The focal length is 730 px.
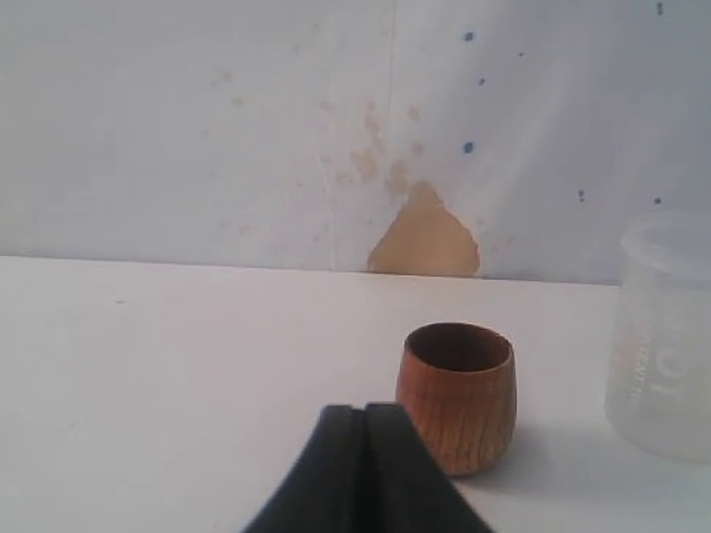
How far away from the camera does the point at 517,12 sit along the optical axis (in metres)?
0.649

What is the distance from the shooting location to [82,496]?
432 mm

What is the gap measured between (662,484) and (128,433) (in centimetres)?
34.5

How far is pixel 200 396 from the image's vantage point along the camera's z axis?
53.5 centimetres

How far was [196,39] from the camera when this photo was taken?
0.675m

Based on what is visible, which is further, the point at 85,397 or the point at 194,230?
the point at 194,230

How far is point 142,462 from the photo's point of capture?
46.3cm

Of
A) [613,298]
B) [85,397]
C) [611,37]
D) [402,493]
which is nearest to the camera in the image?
[402,493]

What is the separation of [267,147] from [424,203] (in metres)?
0.165

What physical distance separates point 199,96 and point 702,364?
489 mm

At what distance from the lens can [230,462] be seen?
46.6 centimetres

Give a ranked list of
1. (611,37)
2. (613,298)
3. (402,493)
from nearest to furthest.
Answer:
(402,493), (611,37), (613,298)

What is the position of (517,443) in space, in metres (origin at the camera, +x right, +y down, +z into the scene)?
(0.109, 0.119, 0.495)

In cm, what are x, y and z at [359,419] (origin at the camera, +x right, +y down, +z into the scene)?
(0.1, 2.3, 10.9)

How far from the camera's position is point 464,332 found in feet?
1.576

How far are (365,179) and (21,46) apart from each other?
1.143 ft

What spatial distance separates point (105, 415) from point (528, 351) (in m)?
0.336

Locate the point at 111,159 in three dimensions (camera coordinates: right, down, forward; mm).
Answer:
(-243, -107, 726)

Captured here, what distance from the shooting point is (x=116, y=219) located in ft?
2.464

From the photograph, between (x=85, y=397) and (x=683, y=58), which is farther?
(x=683, y=58)

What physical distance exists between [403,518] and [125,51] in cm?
68.2

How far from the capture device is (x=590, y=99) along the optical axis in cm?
67.4

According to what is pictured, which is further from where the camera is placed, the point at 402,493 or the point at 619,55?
the point at 619,55
